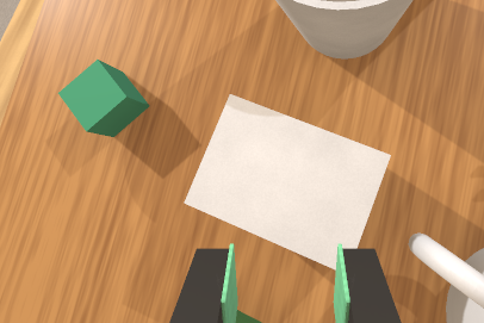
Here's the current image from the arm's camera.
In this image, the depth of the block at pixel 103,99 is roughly 0.24 m.
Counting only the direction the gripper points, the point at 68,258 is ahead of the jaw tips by 0.12 m.
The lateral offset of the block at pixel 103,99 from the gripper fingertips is 0.10 m to the left.
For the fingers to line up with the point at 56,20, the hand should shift 0.15 m to the left.
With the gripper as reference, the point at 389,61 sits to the right.
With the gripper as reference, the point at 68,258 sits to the left.
